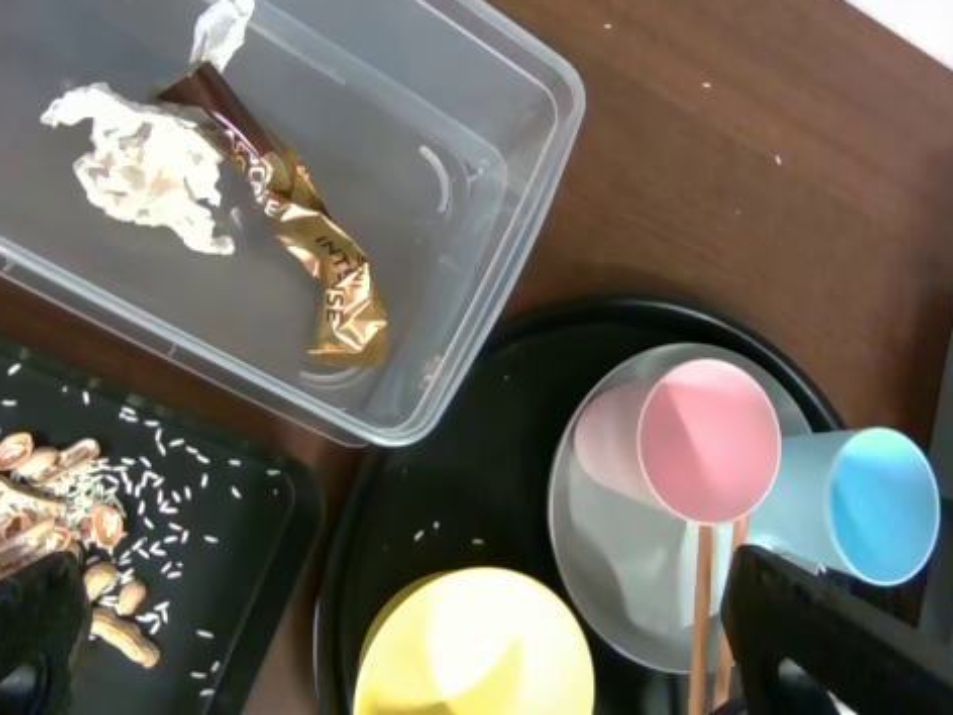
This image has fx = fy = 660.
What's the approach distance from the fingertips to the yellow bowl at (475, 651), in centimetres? approx. 17.3 centimetres
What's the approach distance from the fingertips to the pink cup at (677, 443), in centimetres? approx. 19.8 centimetres
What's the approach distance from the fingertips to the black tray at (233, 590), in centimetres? approx. 16.9 centimetres
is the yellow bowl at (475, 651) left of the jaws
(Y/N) N
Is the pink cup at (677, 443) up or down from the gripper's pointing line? down
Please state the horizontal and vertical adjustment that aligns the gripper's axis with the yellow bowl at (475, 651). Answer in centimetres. right 3.5 centimetres and down 22.5 centimetres
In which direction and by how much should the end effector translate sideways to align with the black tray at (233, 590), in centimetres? left 8.8 centimetres
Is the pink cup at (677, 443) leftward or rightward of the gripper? right
